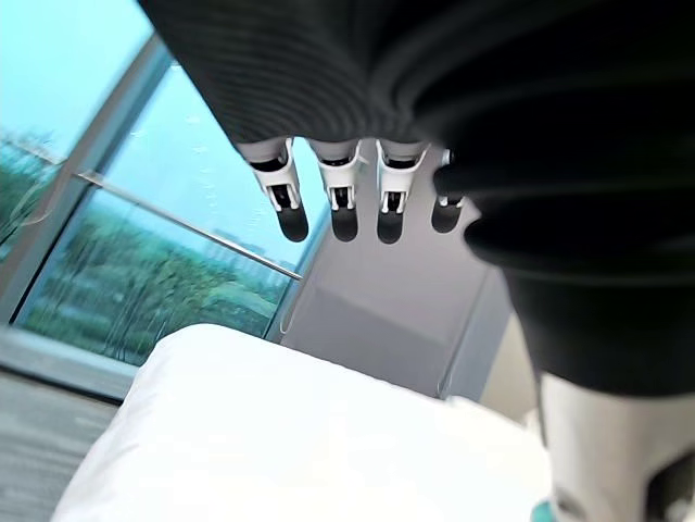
- I need to know which of the surface at column 346, row 188 and the surface at column 594, row 484 is farther from the camera.
= surface at column 346, row 188
- Tell me how far into the scene the surface at column 220, row 91 sits, measured from the camera. Answer in inches. Roughly is fine. Just the number.
= 3
- Which is nearer to the camera, would you say: the surface at column 585, row 429 or the surface at column 395, row 220?
= surface at column 585, row 429
